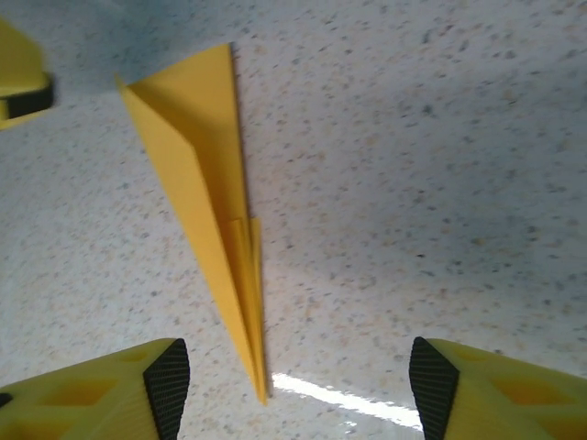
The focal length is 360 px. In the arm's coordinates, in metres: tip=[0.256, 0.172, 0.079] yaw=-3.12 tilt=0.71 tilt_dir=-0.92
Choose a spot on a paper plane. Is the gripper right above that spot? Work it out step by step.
Paper plane: pixel (204, 206)
Going straight down, the gripper lands at: (373, 316)
Gap right in the picture ≈ -0.087 m
Gap up in the picture ≈ 0.054 m
Picture right, in the arm's axes = (cos(yaw), sin(yaw)) = (cos(-3.12), sin(-3.12)) = (-1.000, -0.022)
Picture up, in the arm's axes = (-sin(yaw), cos(yaw)) = (0.022, -1.000)
Move = gap right × picture right + gap up × picture up = -0.087 × (-1.000, -0.022) + 0.054 × (0.022, -1.000) = (0.088, -0.052) m
New position = tip + move = (0.256, 0.172) + (0.088, -0.052) = (0.344, 0.120) m
Distance to move = √(0.088² + (-0.052)²) = 0.102 m
Lined up (within 0.02 m)? 0.102 ≥ 0.02, so no
